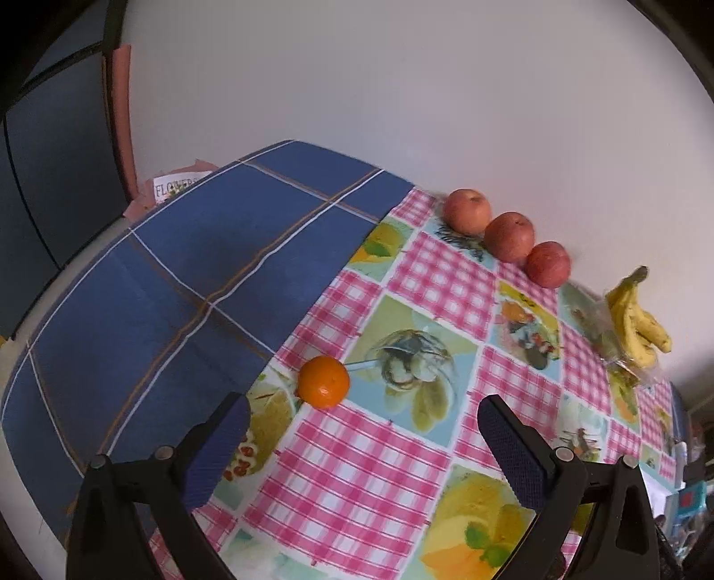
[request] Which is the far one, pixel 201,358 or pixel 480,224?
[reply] pixel 480,224
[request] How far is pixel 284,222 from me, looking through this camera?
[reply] 31.4 centimeters
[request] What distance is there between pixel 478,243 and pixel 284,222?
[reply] 28.1 centimeters
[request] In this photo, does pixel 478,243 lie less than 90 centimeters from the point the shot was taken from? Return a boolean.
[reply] true
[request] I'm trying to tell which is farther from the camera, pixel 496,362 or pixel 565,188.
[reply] pixel 565,188
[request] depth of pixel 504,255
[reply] 35.3 centimeters
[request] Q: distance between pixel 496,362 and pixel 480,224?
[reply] 20.4 centimeters
